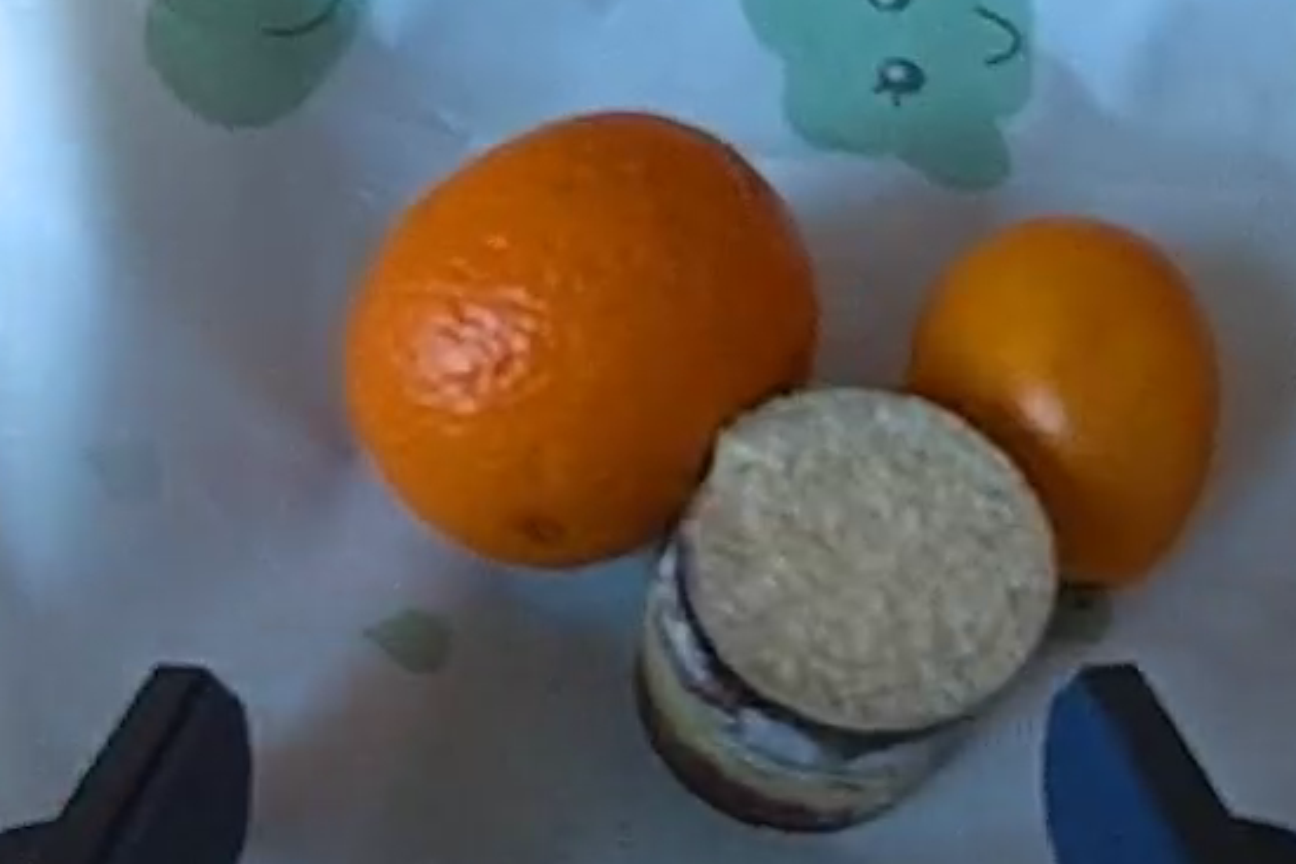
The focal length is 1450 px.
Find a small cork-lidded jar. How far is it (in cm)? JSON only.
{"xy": [849, 587], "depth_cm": 12.0}
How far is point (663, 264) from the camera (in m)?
0.129
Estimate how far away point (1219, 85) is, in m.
0.208
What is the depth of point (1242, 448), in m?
0.168
